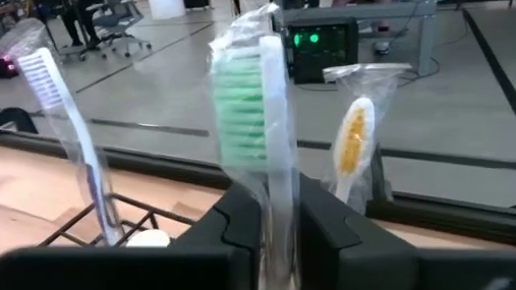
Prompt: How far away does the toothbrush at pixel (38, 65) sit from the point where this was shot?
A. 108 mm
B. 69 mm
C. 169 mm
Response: C. 169 mm

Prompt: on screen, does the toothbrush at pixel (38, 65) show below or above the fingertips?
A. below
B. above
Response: B. above

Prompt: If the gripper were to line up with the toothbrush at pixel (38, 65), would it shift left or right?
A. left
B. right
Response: A. left

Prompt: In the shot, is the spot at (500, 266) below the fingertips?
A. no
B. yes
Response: B. yes

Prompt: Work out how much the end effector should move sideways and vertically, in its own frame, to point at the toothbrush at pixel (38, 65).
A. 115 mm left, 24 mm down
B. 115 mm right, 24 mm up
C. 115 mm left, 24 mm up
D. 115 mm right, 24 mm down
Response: C. 115 mm left, 24 mm up

